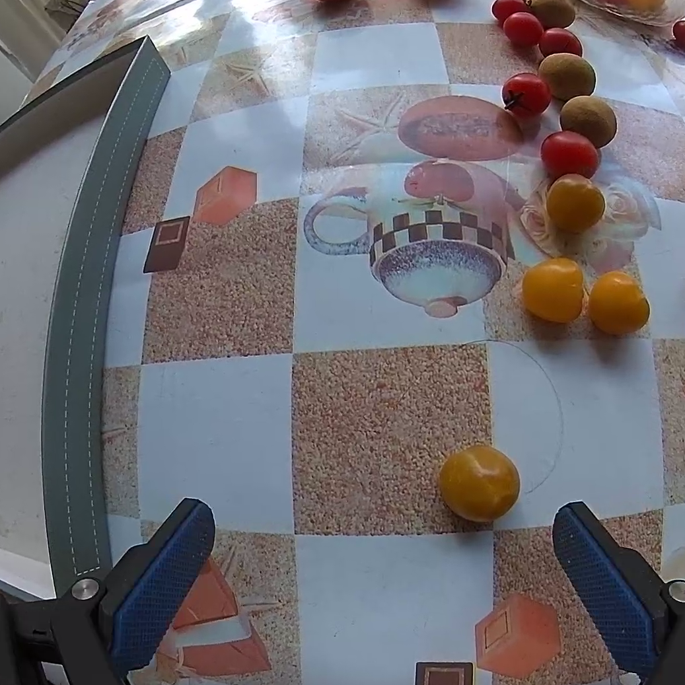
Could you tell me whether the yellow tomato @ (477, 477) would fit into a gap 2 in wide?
Yes
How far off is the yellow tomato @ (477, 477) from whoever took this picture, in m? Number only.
0.110
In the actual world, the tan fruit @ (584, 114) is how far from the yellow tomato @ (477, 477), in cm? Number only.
14.5
